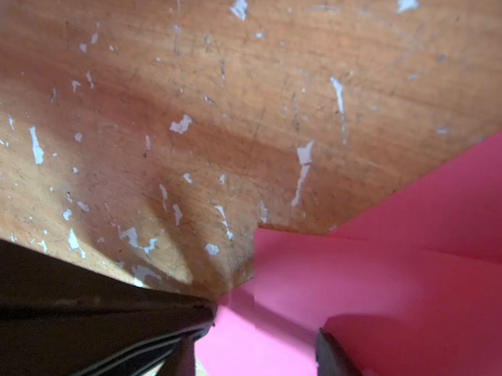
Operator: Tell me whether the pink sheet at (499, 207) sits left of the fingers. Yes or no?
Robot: No.
